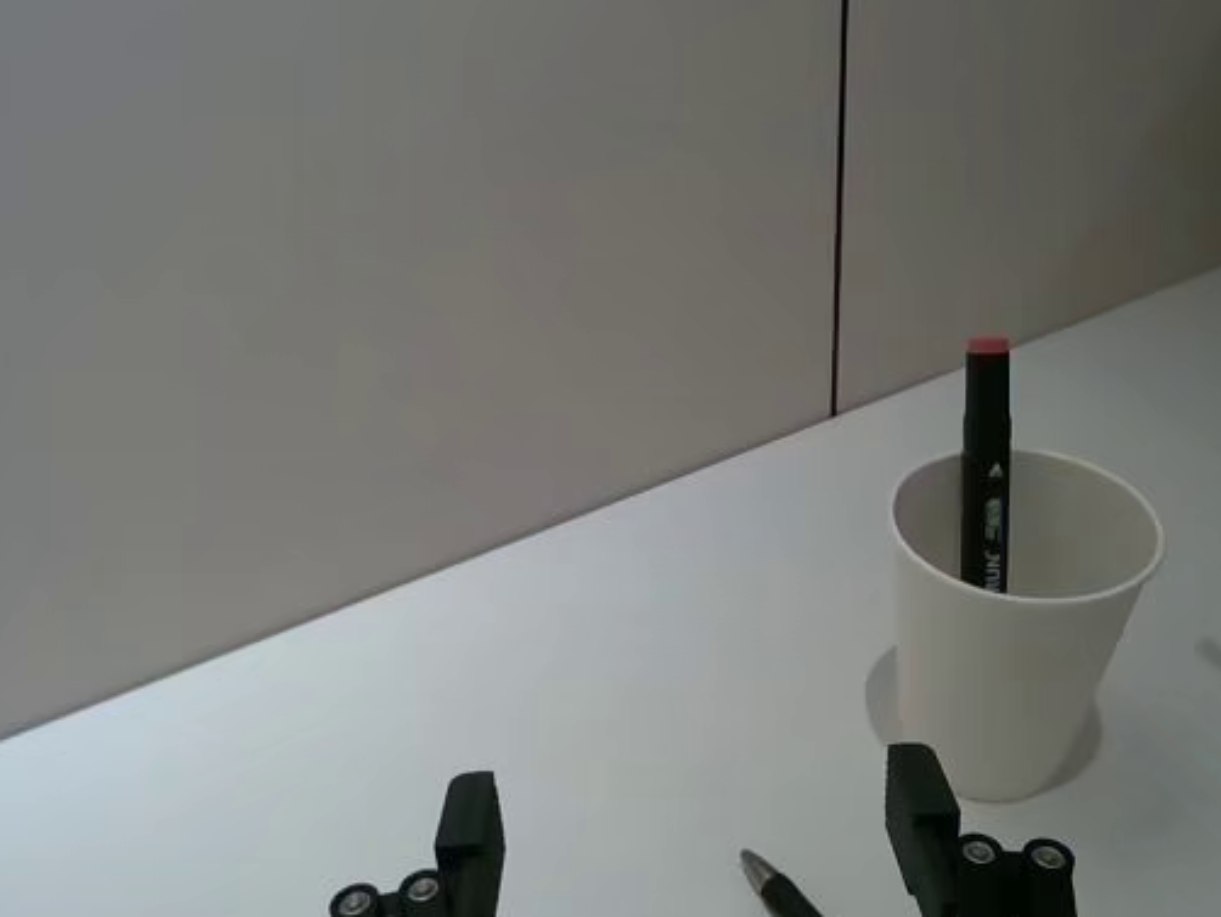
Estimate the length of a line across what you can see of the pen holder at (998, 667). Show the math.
Physical size ≈ 12.3 cm
Edge pixels: (1025, 450), (1034, 791)
Size in pixels = √((1034 - 1025)² + (791 - 450)²) = 341 px
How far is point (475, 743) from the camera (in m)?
0.387
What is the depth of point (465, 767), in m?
0.376
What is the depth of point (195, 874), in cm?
33.9
